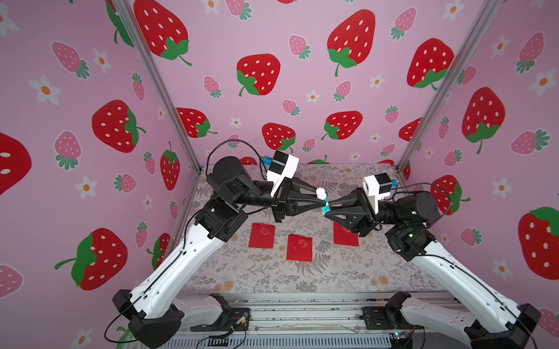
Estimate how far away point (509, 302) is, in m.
0.405
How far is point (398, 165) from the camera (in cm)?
125.7
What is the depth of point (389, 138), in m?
1.132
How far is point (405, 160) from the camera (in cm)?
122.3
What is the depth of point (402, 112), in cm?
101.4
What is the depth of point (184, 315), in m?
0.480
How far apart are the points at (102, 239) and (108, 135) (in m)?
0.318
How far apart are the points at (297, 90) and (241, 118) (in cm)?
30.2
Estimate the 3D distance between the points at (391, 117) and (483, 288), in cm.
82.8
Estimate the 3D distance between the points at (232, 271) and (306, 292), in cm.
30.9
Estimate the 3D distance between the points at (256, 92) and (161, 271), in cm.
79.9
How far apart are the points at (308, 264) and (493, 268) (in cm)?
62.2
